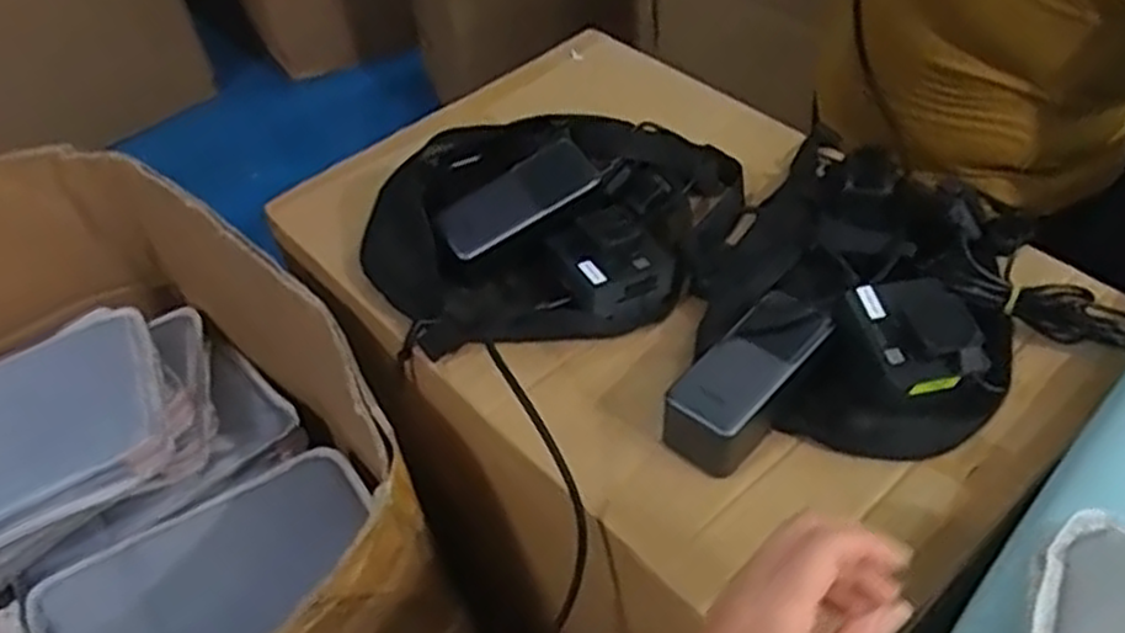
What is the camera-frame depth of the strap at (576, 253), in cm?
70.4
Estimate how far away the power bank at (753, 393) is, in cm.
60.0
